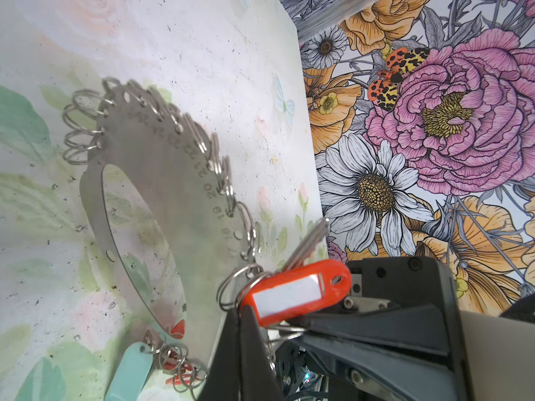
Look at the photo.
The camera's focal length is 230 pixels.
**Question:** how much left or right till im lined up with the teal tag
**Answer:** 86 millimetres left

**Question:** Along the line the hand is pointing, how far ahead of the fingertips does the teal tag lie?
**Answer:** 33 millimetres

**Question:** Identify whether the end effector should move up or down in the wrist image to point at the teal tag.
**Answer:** Down

